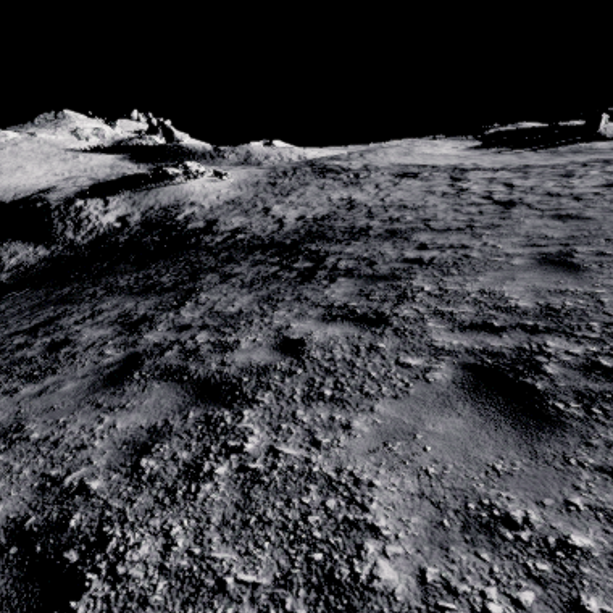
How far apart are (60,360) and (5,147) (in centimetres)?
7567

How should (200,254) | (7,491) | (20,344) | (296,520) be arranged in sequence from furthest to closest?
(200,254) → (20,344) → (7,491) → (296,520)

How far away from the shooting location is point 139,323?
8.19 meters

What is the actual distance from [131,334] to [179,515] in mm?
4917

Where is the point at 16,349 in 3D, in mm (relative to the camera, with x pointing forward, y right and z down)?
(8100, -4500, 639)

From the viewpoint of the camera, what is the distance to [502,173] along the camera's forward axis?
25231mm

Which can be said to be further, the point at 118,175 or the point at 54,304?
the point at 118,175

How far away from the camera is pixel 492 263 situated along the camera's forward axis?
7.79 meters

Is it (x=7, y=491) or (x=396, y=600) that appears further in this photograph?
(x=7, y=491)

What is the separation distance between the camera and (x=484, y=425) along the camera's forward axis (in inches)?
134

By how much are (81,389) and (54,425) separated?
86 cm

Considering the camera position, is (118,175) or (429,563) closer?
(429,563)

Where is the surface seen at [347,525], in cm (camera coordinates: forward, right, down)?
(270, 21, 111)

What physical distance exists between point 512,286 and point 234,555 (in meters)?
5.07

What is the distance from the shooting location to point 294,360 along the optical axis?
17.0 ft

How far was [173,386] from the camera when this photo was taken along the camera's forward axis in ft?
16.6

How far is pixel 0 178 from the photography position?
53186 millimetres

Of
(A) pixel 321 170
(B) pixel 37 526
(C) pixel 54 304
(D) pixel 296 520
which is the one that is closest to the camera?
(D) pixel 296 520

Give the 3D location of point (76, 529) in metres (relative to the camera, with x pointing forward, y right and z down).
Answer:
(3.07, -1.33, 1.28)

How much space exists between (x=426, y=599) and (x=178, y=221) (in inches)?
1078

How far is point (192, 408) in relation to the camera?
445 cm

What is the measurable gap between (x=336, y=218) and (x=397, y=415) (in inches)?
593

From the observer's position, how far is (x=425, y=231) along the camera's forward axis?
11.8m
